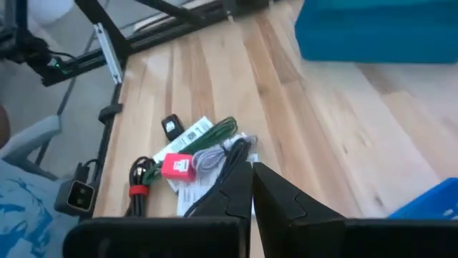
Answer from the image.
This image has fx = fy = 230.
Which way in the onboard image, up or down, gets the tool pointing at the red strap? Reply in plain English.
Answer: Down, in its own frame.
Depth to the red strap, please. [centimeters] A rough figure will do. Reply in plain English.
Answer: 35 cm.
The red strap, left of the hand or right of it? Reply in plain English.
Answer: For the red strap, it's left.
